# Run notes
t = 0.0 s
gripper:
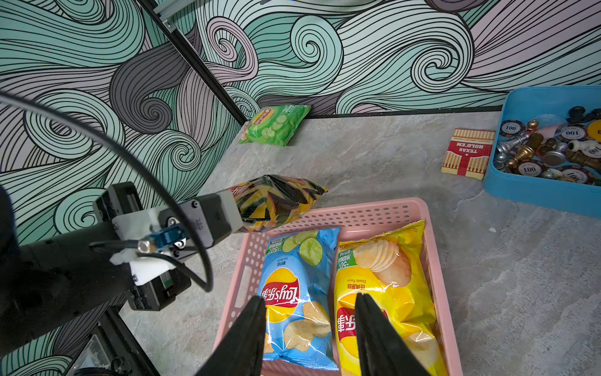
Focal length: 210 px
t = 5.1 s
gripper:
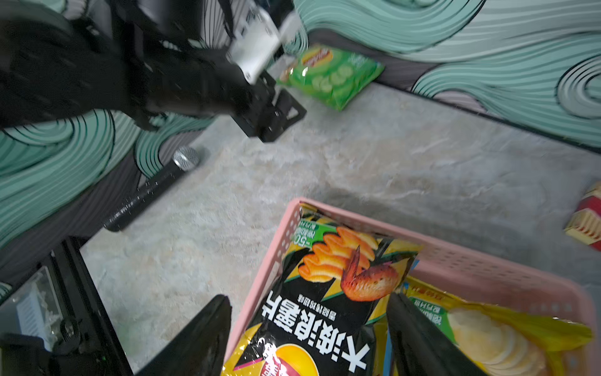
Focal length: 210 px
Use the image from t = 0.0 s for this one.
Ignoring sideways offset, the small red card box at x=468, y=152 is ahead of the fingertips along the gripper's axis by 31.5 cm.
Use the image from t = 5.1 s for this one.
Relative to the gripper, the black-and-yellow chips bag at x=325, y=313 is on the right.
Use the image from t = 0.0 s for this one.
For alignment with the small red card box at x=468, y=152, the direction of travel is right.
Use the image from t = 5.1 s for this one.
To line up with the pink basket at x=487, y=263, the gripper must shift right.
